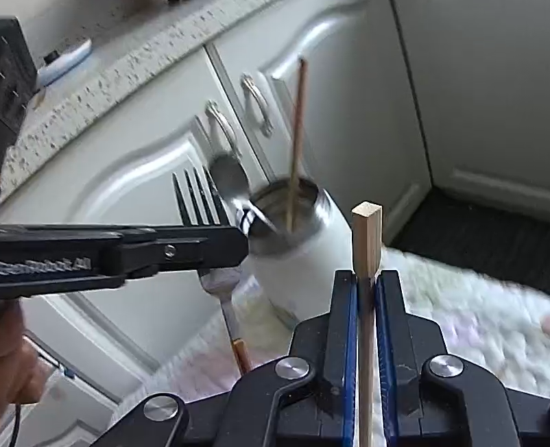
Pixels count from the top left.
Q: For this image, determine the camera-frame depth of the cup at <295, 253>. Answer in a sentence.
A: From the lens, the cup at <295, 253> is about 339 mm away.
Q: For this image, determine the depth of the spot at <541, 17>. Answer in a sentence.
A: From the lens, the spot at <541, 17> is about 563 mm away.
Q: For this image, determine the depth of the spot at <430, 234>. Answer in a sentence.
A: From the lens, the spot at <430, 234> is about 1044 mm away.
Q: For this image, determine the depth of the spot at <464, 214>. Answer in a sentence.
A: From the lens, the spot at <464, 214> is about 1049 mm away.
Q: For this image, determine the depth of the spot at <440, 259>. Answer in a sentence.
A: From the lens, the spot at <440, 259> is about 982 mm away.
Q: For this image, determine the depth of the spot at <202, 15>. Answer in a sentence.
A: From the lens, the spot at <202, 15> is about 502 mm away.
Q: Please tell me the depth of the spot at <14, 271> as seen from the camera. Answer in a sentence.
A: Judging by eye, the spot at <14, 271> is 109 mm from the camera.
